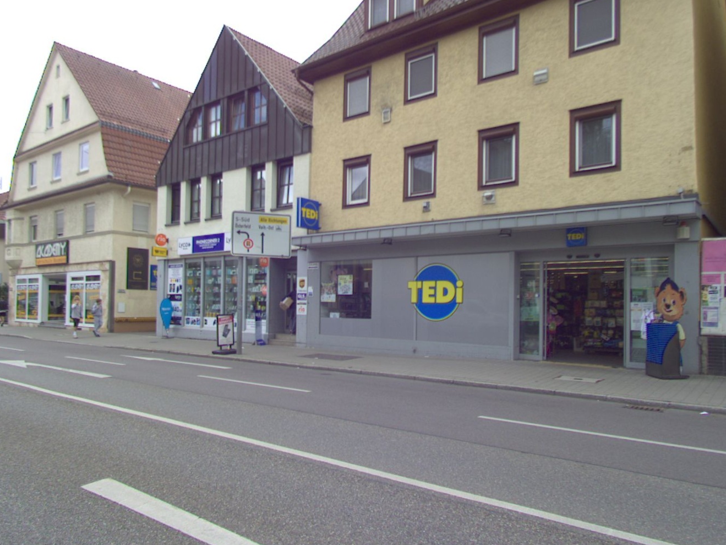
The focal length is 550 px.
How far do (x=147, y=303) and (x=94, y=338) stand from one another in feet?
11.6

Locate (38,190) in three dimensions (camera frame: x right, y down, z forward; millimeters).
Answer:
(-18860, -4609, 30547)

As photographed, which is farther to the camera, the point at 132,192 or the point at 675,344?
the point at 132,192

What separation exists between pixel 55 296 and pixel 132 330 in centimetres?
1270

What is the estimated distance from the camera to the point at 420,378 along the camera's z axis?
11242 mm

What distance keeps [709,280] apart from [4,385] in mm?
13280

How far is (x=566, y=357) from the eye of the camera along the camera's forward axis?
576 inches

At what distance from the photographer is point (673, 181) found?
11.9 metres

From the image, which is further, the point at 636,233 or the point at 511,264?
the point at 511,264

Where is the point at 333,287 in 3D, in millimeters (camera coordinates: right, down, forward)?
(-935, 450, 17060)

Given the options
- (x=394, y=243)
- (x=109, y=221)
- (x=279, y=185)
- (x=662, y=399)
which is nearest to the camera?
(x=662, y=399)

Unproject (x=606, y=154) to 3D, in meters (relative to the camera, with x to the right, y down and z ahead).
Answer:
(5.38, -2.56, 12.86)

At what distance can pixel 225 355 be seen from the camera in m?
15.3

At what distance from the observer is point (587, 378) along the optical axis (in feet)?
36.4

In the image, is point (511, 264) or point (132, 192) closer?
point (511, 264)

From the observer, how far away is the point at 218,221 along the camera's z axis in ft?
67.3

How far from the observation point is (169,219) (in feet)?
74.7

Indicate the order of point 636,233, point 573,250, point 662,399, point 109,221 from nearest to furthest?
point 662,399
point 636,233
point 573,250
point 109,221

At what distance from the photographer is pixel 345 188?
1712 cm

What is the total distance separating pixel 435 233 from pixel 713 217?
19.5 ft

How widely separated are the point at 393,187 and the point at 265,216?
12.4 ft

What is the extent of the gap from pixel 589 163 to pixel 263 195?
1099 centimetres

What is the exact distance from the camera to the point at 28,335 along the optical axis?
25.4m
